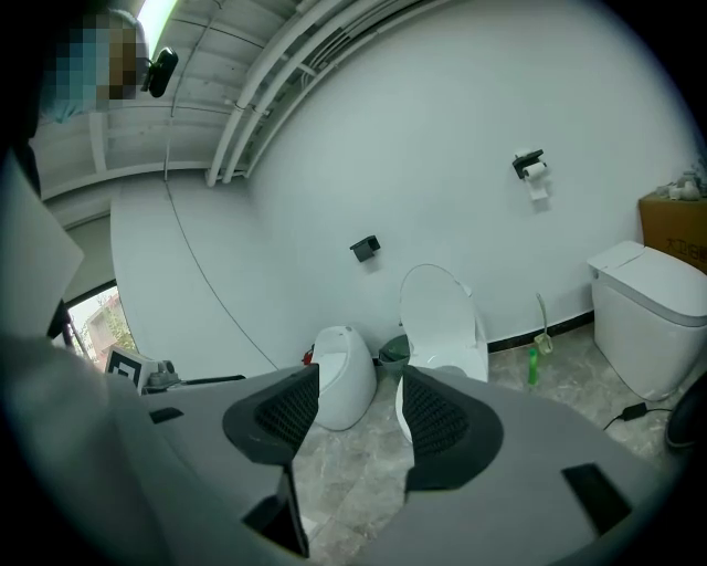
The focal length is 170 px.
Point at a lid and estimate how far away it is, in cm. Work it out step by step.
Position in the image: (438, 308)
Endpoints: (401, 307), (472, 303)
Apparent size = sqrt((472 - 401)**2 + (307 - 303)**2) = 71 px
Physical size ~ 34.0 cm
Distance = focal length * physical size / apparent size = 170 * 34.0 / 71 = 81.4 cm
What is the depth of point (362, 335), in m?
1.513
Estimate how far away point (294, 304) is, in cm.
175.1
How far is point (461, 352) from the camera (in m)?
0.627
